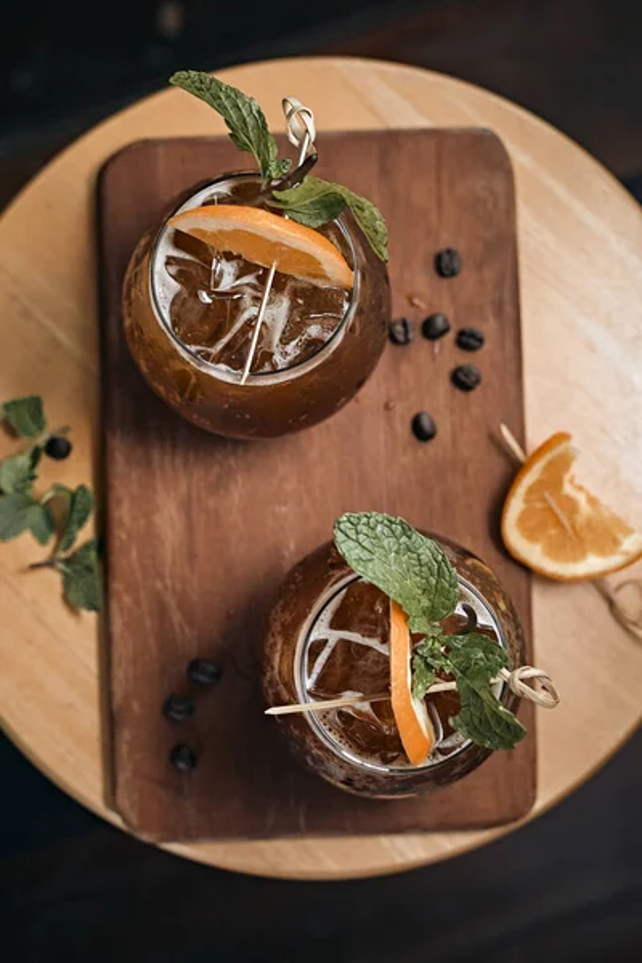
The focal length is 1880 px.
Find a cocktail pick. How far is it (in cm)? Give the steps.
Location: (503, 676)
Edge pixels: (265, 711), (554, 686)
Size in pixels = sqrt((554 - 265)^2 + (711 - 686)^2) = 290 px
Real size: about 9.7 cm
Depth = focal length * real size / size in pixels = 1880 * 9.7 / 290 = 62.9 cm
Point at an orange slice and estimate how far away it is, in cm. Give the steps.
Location: (267, 241)
Edge pixels: (177, 214), (352, 273)
Size in pixels = sqrt((352 - 177)^2 + (273 - 214)^2) = 185 px
Real size: about 6.2 cm
Depth = focal length * real size / size in pixels = 1880 * 6.2 / 185 = 63.0 cm
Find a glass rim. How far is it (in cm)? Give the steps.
Location: (222, 368)
Edge pixels: (154, 239), (328, 353)
Size in pixels = sqrt((328 - 154)^2 + (353 - 239)^2) = 208 px
Real size: about 7.2 cm
Depth = focal length * real size / size in pixels = 1880 * 7.2 / 208 = 65.1 cm
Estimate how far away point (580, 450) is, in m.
0.76
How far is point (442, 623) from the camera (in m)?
0.66
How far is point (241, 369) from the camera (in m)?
0.65
